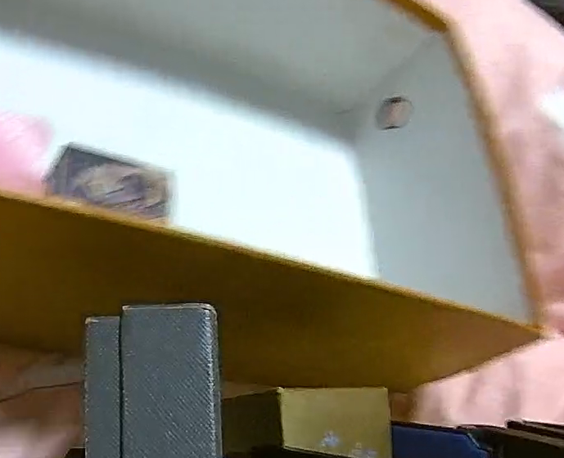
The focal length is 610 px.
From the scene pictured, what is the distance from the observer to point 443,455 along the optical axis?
216mm

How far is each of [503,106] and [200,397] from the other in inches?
13.52

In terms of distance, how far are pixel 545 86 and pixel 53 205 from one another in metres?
0.377

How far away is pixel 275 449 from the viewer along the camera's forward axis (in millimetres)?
187

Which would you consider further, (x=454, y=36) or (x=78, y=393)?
(x=454, y=36)

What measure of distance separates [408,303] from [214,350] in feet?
0.349

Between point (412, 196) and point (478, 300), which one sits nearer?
point (478, 300)

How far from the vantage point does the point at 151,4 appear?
0.347 meters

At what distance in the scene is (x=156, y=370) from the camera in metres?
0.139

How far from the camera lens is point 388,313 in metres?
0.236

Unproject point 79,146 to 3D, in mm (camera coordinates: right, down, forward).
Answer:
(-104, -45, 306)

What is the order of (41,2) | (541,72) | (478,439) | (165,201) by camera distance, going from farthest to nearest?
(541,72)
(41,2)
(165,201)
(478,439)

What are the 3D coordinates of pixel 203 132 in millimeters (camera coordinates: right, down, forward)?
(-46, -58, 363)

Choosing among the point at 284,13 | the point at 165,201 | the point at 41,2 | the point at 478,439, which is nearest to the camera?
the point at 478,439

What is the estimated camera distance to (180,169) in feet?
1.112

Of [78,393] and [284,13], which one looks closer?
[78,393]

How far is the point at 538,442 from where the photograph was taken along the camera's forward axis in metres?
0.195

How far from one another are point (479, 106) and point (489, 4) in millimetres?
168

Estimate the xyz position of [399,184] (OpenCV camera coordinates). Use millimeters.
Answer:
(77, -30, 397)

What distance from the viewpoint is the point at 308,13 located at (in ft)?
1.202

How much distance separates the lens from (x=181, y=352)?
0.465 feet

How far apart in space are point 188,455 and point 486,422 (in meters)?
0.246

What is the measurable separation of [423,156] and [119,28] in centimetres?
20.5
